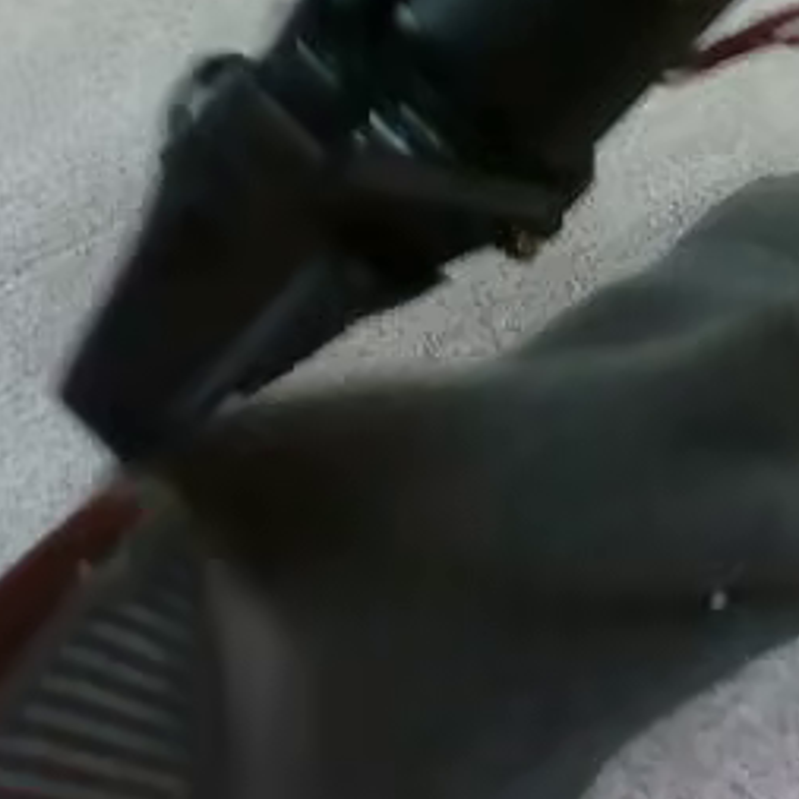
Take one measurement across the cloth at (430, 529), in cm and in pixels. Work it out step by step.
Actual span ≈ 12.3 cm
Opposite edges: (340, 388), (589, 780)
Apparent span = √((589 - 340)² + (780 - 388)²) = 464 px
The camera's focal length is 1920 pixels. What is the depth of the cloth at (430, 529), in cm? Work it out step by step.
Distance from the camera = focal length · actual span / apparent span = 1920 · 12.3 / 464 = 50.9 cm
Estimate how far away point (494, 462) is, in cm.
49.9
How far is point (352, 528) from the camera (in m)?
0.48
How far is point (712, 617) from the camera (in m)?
0.48
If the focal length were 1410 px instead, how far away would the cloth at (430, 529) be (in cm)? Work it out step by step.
Distance from the camera = focal length · actual span / apparent span = 1410 · 12.3 / 464 = 37.4 cm
